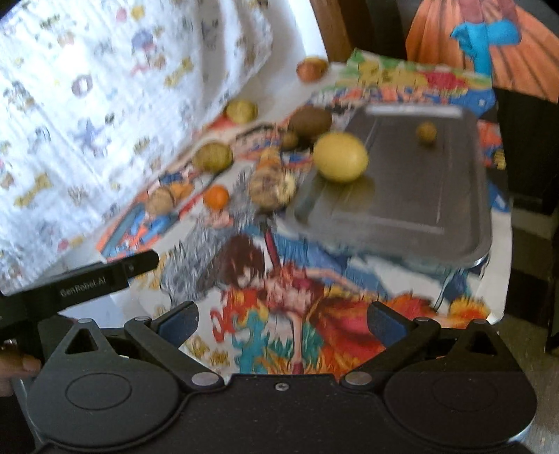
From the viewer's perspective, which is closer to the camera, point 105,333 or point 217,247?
point 105,333

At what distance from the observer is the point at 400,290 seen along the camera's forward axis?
19.2cm

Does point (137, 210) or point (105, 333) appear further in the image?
point (137, 210)

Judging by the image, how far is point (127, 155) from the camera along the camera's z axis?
347 mm

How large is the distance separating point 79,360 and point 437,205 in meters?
0.288

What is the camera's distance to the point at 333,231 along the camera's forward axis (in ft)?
0.808

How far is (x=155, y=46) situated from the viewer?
30.3 cm

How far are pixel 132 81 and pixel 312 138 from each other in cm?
30.6

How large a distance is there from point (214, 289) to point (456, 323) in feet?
0.692

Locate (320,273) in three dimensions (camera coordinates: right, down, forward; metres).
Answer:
(0.034, 0.029, 0.229)

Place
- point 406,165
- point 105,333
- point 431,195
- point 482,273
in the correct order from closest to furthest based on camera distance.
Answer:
point 105,333, point 482,273, point 431,195, point 406,165

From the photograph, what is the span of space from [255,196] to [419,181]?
0.607 ft

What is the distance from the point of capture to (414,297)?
182 mm

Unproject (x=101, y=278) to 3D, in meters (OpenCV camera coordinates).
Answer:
(-0.121, 0.025, 0.143)

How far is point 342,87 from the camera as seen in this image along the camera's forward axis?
503 mm

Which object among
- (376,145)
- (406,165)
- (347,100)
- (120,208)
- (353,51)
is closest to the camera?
(406,165)

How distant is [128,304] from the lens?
27.5 centimetres

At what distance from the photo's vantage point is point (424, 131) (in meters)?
0.279

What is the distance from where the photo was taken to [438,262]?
0.598 feet

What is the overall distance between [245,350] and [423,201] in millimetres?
223

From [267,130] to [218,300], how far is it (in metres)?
0.337

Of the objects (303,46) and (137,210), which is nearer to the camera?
(137,210)

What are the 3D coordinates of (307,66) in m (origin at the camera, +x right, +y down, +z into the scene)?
(0.063, -0.430, 0.541)
